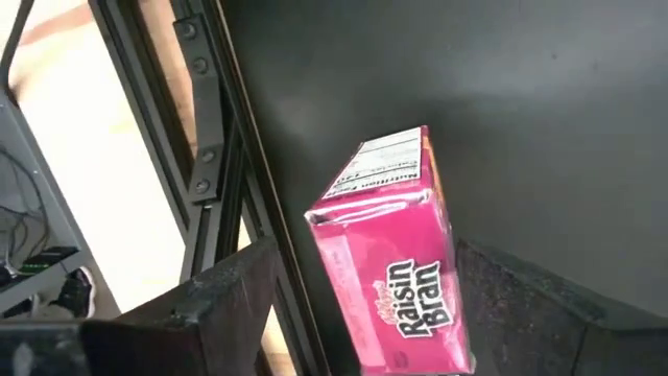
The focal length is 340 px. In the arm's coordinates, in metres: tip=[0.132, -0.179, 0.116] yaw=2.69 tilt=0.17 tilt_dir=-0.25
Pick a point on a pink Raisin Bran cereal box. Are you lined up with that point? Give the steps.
Pink Raisin Bran cereal box: pixel (402, 262)
Where the gripper would land: (369, 245)
Gap right in the image ≈ 0.010 m
Gap up in the image ≈ -0.005 m
Image right, in the arm's axes = (cos(yaw), sin(yaw)) = (cos(2.69), sin(2.69)) = (-0.900, 0.436)
Image up, in the arm's axes = (-sin(yaw), cos(yaw)) = (-0.436, -0.900)
Move = gap right × image right + gap up × image up = 0.010 × (-0.900, 0.436) + (-0.005) × (-0.436, -0.900) = (-0.007, 0.009) m
Goal = tip + move = (0.132, -0.179) + (-0.007, 0.009) = (0.125, -0.170) m
Distance to move = √((-0.007)² + 0.009²) = 0.011 m
Lined up (within 0.02 m)? 0.011 < 0.02, so yes
